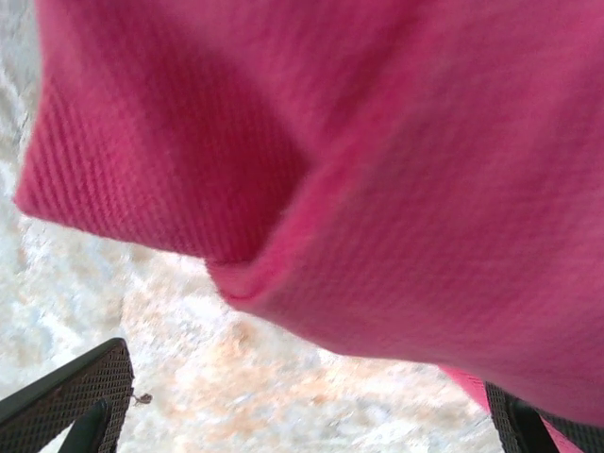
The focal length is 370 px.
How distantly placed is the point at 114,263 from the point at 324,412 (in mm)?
136

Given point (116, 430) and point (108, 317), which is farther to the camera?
point (108, 317)

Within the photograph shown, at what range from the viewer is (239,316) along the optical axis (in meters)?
0.168

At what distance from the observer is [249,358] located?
0.599ft

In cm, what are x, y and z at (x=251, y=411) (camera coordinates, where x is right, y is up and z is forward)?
(-2.8, -10.1, 20.5)

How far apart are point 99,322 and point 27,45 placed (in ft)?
0.382

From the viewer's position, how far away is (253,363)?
0.605 ft

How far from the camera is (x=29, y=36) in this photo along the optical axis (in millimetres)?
110

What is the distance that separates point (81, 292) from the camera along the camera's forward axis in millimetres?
162

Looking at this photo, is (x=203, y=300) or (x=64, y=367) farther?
(x=203, y=300)

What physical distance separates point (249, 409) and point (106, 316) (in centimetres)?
9.2

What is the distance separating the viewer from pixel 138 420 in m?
0.211

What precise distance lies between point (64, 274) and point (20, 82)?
0.256ft

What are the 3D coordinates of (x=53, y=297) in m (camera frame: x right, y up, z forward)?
(-0.111, -0.030, 0.164)

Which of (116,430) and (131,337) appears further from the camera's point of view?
(131,337)

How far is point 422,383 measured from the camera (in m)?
0.191

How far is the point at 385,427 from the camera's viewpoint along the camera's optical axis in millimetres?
211

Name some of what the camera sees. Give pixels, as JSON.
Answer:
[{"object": "pants", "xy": [396, 160]}]
